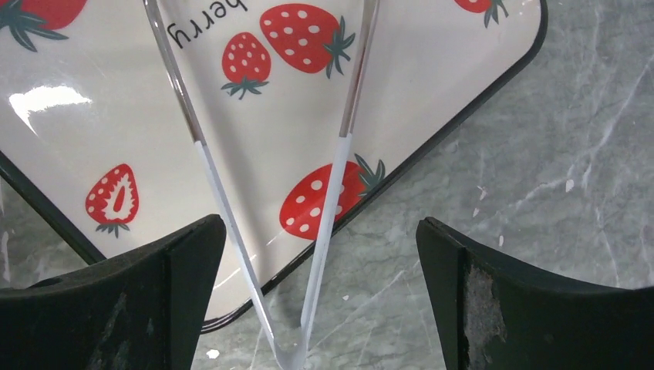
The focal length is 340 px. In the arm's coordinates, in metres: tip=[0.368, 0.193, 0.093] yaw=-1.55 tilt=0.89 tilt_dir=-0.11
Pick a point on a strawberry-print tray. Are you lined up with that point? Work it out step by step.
Strawberry-print tray: pixel (101, 163)
Where the gripper would land if it went straight down: (307, 211)
Offset right in the image ≈ -0.131 m
Offset up in the image ≈ 0.032 m
Image right, in the arm's axes = (cos(yaw), sin(yaw)) = (cos(-1.55), sin(-1.55)) = (0.021, -1.000)
Image up, in the arm's axes = (-sin(yaw), cos(yaw)) = (1.000, 0.021)
Move = offset right · image right + offset up · image up = -0.131 · (0.021, -1.000) + 0.032 · (1.000, 0.021) = (0.029, 0.132) m
Target = tip + move = (0.368, 0.193) + (0.029, 0.132) = (0.397, 0.325) m
Length of the move = √(0.029² + 0.132²) = 0.135 m
Lined up (within 0.02 m)? 0.135 ≥ 0.02, so no
